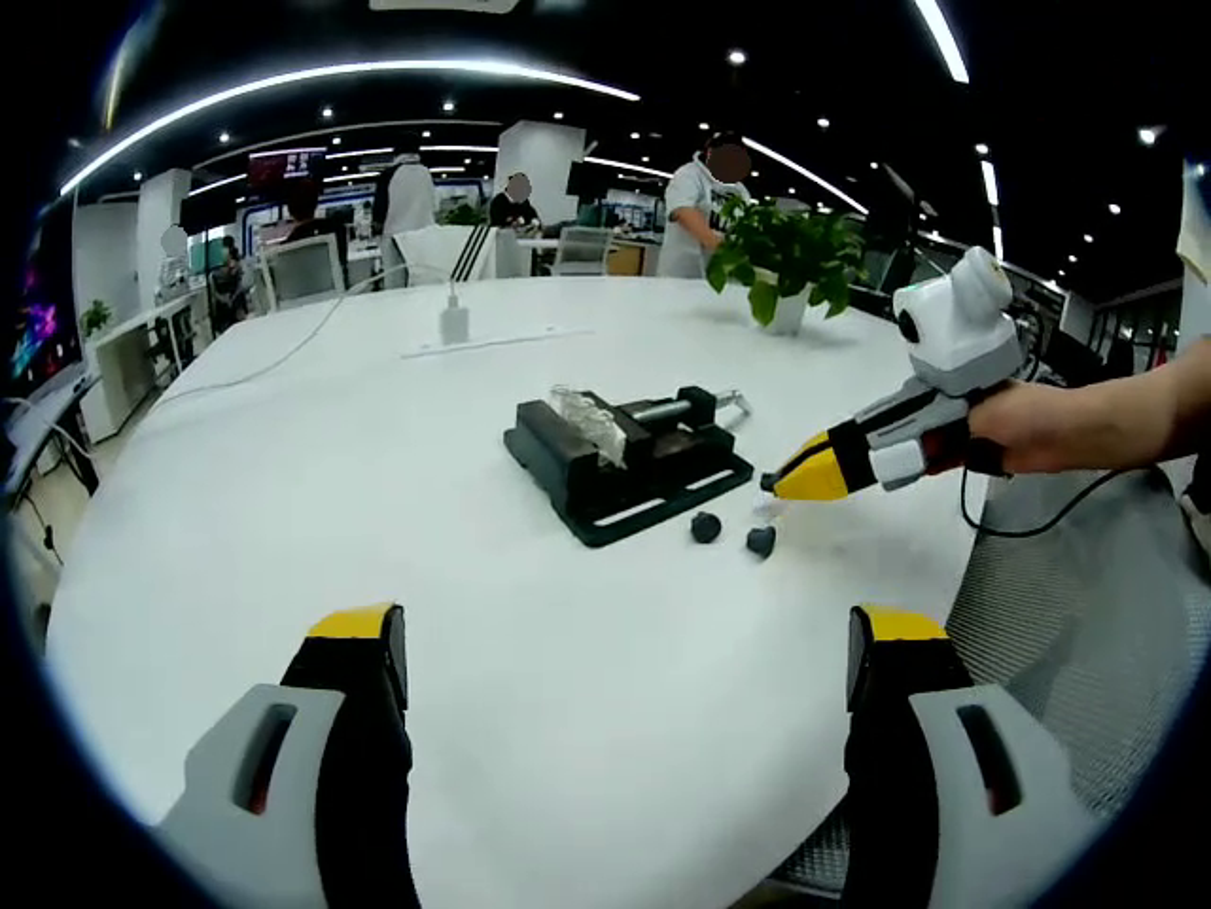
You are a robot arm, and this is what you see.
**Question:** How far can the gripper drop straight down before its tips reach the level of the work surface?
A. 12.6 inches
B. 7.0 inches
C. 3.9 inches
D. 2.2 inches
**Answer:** D

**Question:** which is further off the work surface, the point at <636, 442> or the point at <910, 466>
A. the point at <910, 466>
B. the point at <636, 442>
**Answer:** A

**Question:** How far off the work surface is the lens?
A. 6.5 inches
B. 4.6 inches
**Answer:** A

